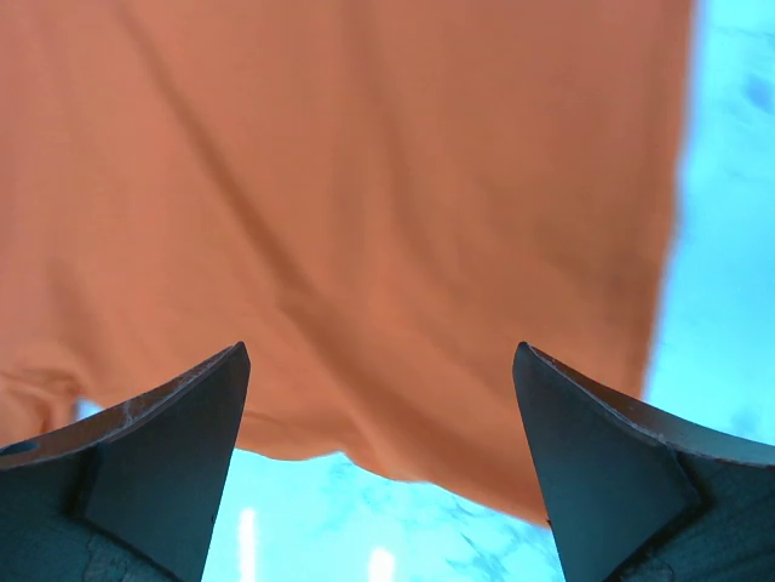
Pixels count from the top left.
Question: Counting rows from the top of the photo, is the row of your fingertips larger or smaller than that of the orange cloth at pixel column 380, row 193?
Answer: larger

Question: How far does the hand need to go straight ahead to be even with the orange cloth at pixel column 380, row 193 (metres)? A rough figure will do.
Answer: 0.12

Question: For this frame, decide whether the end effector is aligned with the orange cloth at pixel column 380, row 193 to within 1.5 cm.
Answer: no

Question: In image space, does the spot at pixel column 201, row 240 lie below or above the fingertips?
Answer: above

